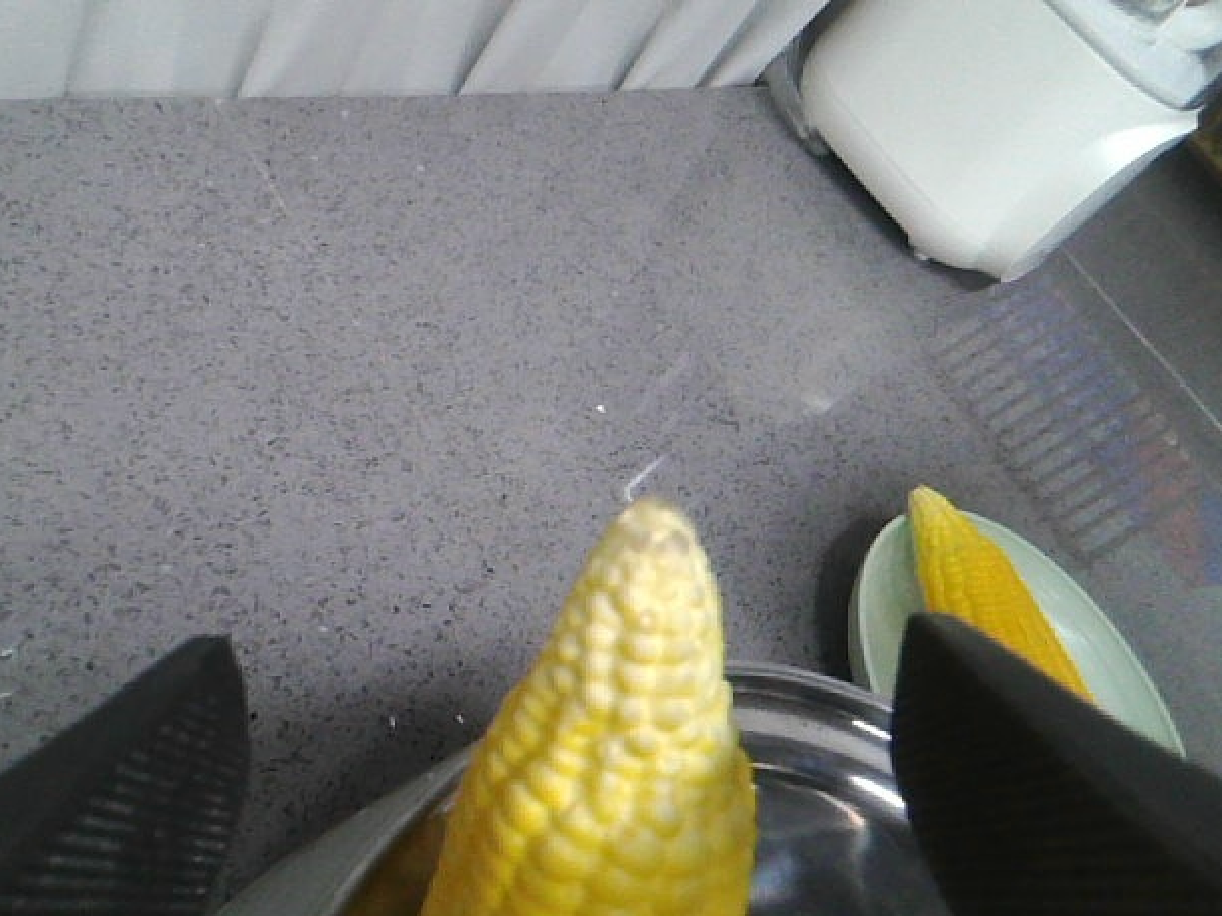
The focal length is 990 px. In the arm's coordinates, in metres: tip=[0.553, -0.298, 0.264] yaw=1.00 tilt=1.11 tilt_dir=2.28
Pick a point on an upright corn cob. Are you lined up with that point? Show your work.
Upright corn cob: at (602, 808)
Where the gripper would land, going straight down: (383, 809)
Error right in the image ≈ -0.014 m (as if seen from straight overhead; perspective puts the point's pixel right of the landing spot)
Error up in the image ≈ -0.024 m
Image right, in the arm's axes = (cos(yaw), sin(yaw)) = (cos(1.00), sin(1.00)) = (0.540, 0.841)
Image up, in the arm's axes = (-sin(yaw), cos(yaw)) = (-0.841, 0.540)
Move = error right × image right + error up × image up = -0.014 × (0.540, 0.841) + (-0.024) × (-0.841, 0.540) = (0.013, -0.025) m
Goal = tip + move = (0.553, -0.298) + (0.013, -0.025) = (0.566, -0.323) m
Length of the move = √(0.013² + (-0.025)²) = 0.028 m
Lined up (within 0.02 m)? 0.028 ≥ 0.02, so no
